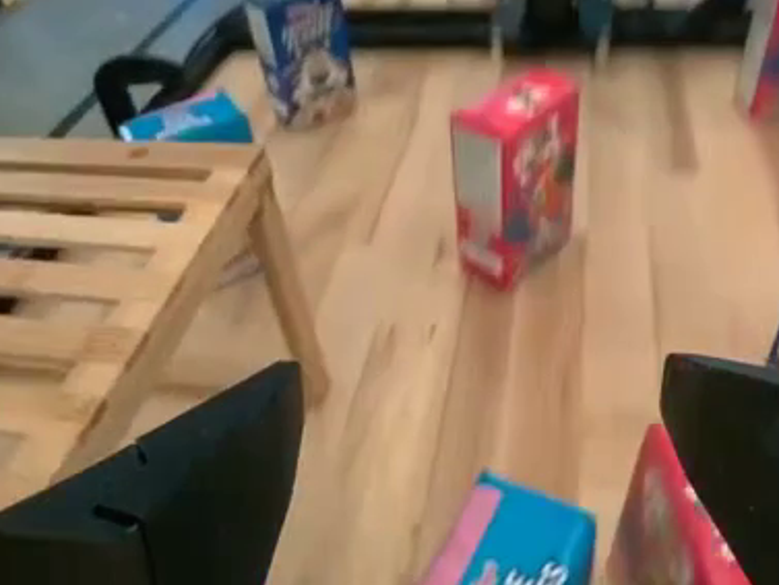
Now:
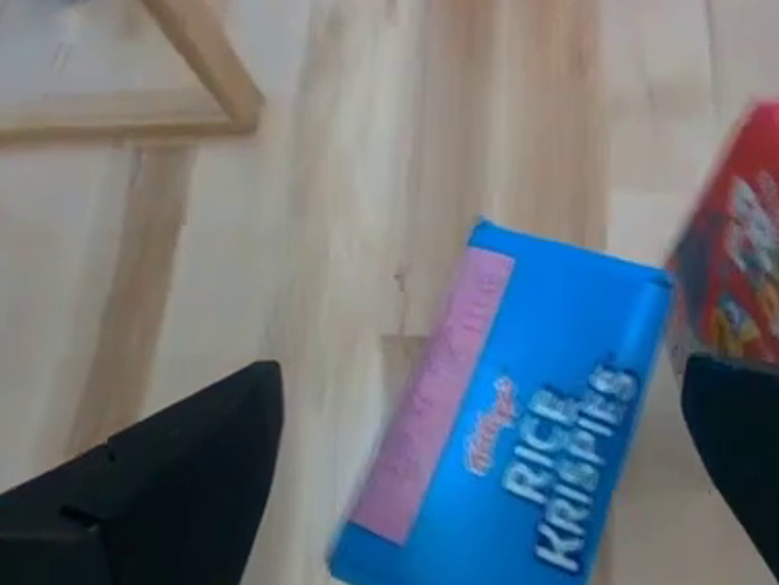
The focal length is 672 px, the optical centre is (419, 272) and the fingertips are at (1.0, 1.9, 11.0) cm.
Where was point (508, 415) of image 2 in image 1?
[491, 583]
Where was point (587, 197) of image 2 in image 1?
[565, 483]
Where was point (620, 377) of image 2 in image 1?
[559, 569]
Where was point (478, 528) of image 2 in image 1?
out of view
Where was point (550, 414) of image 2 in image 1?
out of view
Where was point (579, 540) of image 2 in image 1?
out of view
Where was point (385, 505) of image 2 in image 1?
out of view
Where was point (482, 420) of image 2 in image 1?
out of view
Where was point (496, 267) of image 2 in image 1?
[491, 496]
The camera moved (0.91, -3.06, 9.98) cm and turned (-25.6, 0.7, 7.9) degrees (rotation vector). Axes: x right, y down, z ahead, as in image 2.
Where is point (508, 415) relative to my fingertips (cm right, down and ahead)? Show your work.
Match in image 1: (491, 583)
Lens distortion: small
With the camera's turn undone = (491, 583) rotated by (25.6, -0.7, -7.9) degrees = (495, 253)
Parallax in y = 253 - 415 = -162 px
Pixels from centre = 253 - 272 = -19 px
Depth = (focal length × move down - pixels from centre × move ahead) / parallax = (672 × (-3.06) - (-19) × 9.98) / (-162) = (-2056.32 - (-189.62)) / (-162) = -1866.7 / (-162) = 11.5 cm
Right of the camera = (x - centre x) × depth / focal length = (508 - 419) × 11.5 / 672 = 1.5 cm
Down from the camera = (y - centre y) × depth / focal length = (415 - 272) × 11.5 / 672 = 2.4 cm
From the fingertips = (right, down, depth) - fingertips = (1.5, 2.4, 11.5) - (1.0, 1.9, 11.0) = (0.5, 0.5, 0.5) cm
If I closed now, would that point be between the fingertips? yes
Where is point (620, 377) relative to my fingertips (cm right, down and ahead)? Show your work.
Match in image 1: (559, 569)
Lens distortion: small
With the camera's turn undone = (559, 569) rotated by (25.6, -0.7, -7.9) degrees = (556, 233)
Parallax in y = 233 - 377 = -144 px
Pixels from centre = 233 - 272 = -39 px
Depth = (focal length × move down - pixels from centre × move ahead) / parallax = (672 × (-3.06) - (-39) × 9.98) / (-144) = (-2056.32 - (-389.22)) / (-144) = -1667.1 / (-144) = 11.6 cm
Right of the camera = (x - centre x) × depth / focal length = (620 - 419) × 11.6 / 672 = 3.5 cm
Down from the camera = (y - centre y) × depth / focal length = (377 - 272) × 11.6 / 672 = 1.8 cm
From the fingertips = (right, down, depth) - fingertips = (3.5, 1.8, 11.6) - (1.0, 1.9, 11.0) = (2.5, -0.1, 0.6) cm
If I closed now, would that point be between the fingertips? maybe
